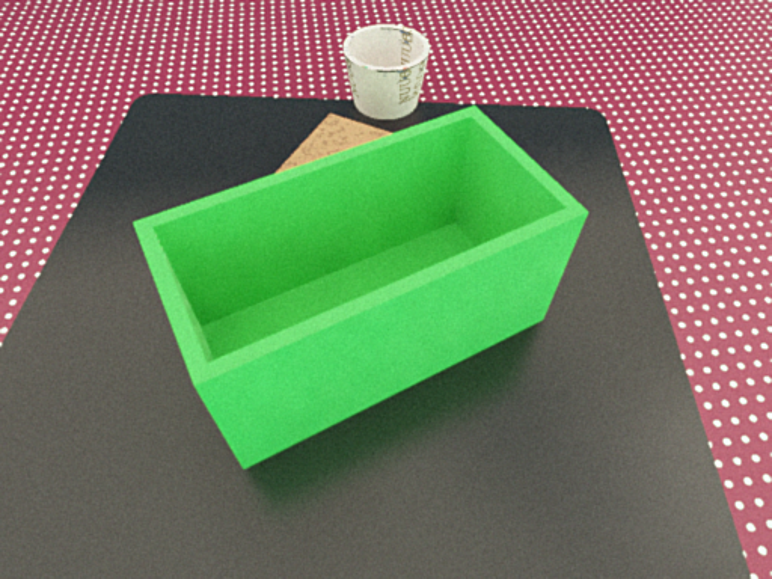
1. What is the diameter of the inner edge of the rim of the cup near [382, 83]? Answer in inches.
2.3 in
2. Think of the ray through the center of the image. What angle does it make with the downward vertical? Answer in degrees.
37 deg
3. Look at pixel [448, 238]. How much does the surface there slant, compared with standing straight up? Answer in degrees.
90 deg
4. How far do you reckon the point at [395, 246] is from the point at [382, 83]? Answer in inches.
5.5 in
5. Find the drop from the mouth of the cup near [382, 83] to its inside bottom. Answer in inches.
1.8 in
